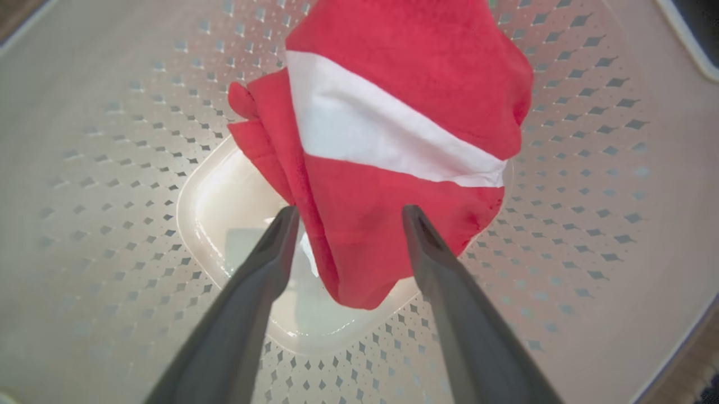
Q1. pixel x=570, y=266 further from lens than pixel x=155, y=201
Reply YES or NO.
A1. NO

Q2. Please determine how far apart the basket at pixel x=589, y=184 and pixel x=443, y=193 are.
A2. 9.9 centimetres

Q3. Kindly provide the distance between pixel x=155, y=201 and pixel x=420, y=332.
A3. 19.5 centimetres

Q4. From this vantage point, how far off is pixel x=439, y=197?
A4. 14.4 centimetres

Q5. Compare pixel x=577, y=143 with pixel x=443, y=193: which one is closer to the camera?
A5. pixel x=443, y=193

Q6. Depth estimate for the basket at pixel x=589, y=184, please.
A6. 16.5 centimetres

Q7. Pick the nearer of pixel x=420, y=332 and pixel x=601, y=190.
A7. pixel x=601, y=190

